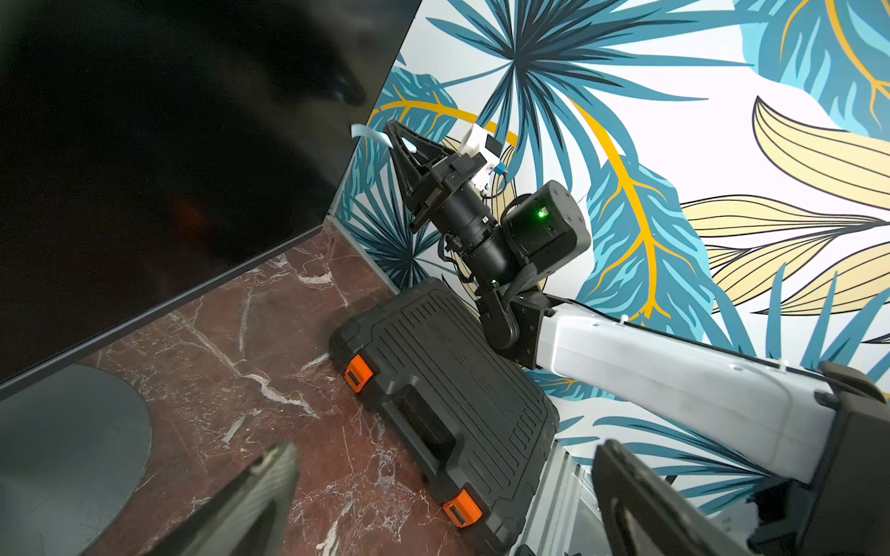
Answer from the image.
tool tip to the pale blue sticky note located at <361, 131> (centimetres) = 32.7
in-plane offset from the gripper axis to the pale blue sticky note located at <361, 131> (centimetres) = 9.0 left, 6.7 up
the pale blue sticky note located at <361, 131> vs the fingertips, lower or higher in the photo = higher
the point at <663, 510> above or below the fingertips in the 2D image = below
